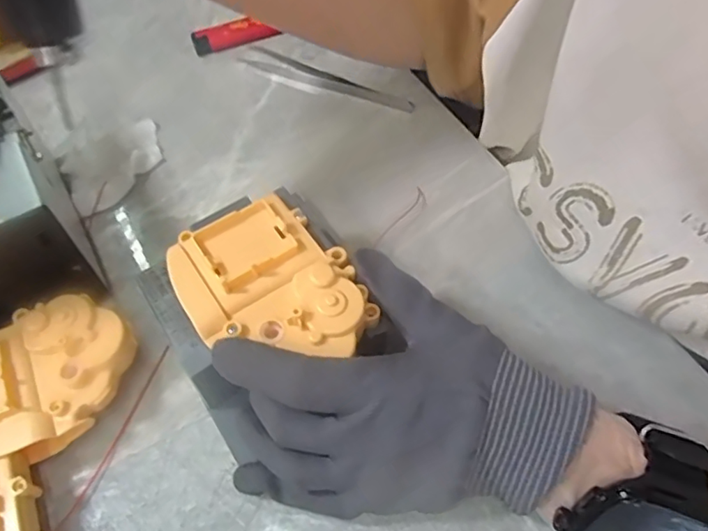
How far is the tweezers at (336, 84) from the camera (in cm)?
38.2
